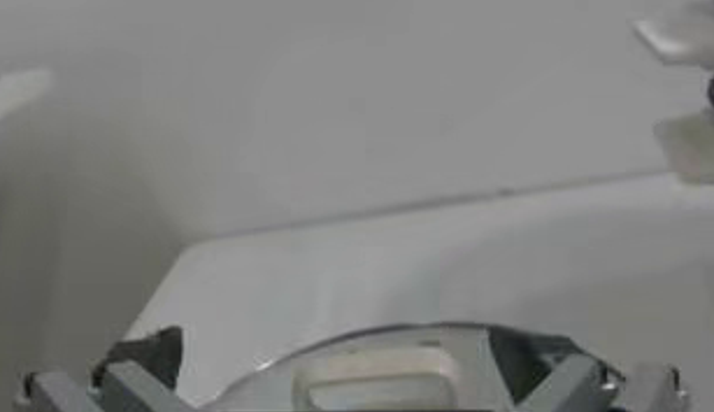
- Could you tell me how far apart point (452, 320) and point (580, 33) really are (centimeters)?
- roughly 29.9 cm
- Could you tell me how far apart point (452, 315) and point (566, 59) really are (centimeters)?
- roughly 27.8 cm
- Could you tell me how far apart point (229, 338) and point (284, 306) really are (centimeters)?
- roughly 5.5 cm
